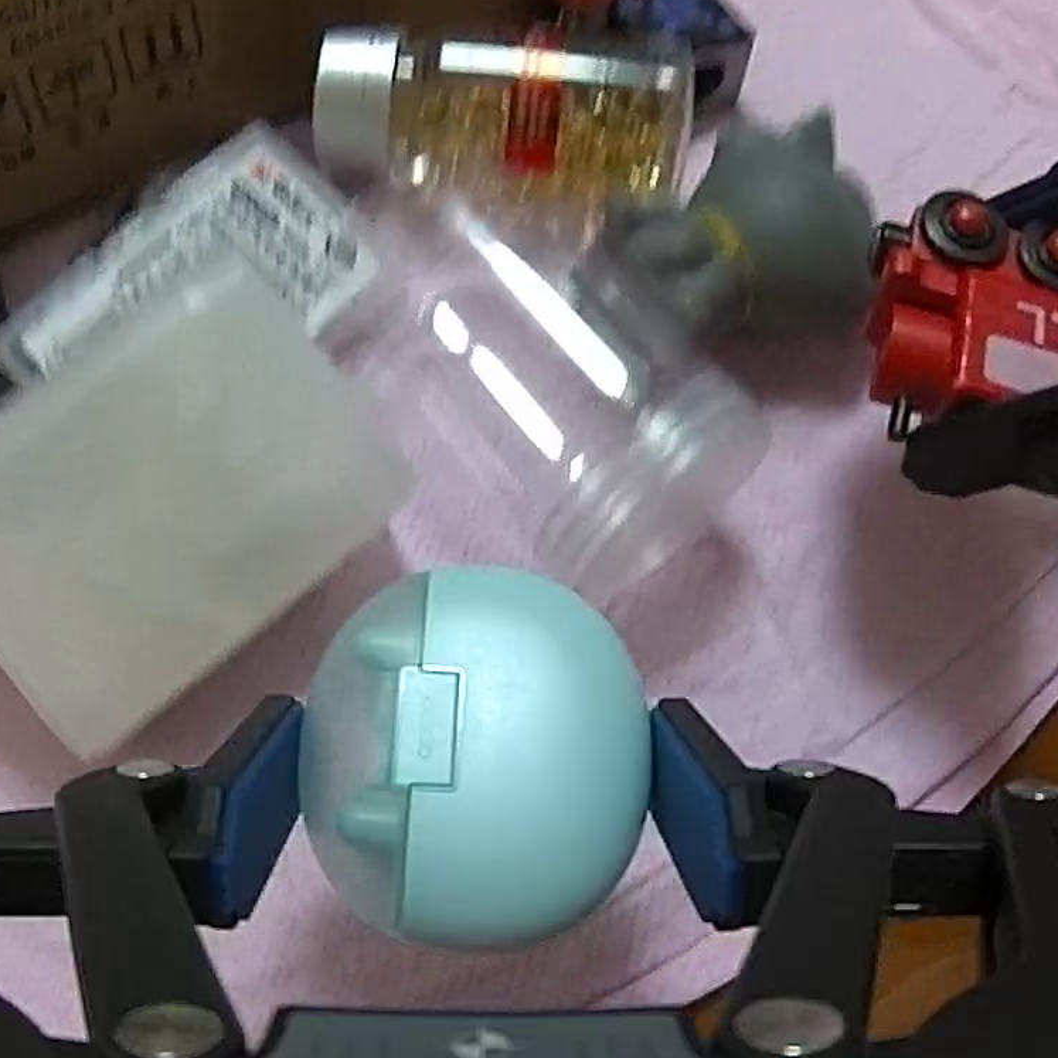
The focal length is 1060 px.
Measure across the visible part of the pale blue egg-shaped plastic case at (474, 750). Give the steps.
Real size ≈ 5.4 cm
Edge pixels: (474, 565), (474, 949)
Size in the image = 949 - 565 = 384 px
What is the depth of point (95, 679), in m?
0.17
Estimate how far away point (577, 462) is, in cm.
20.4
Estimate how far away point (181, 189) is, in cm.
23.8
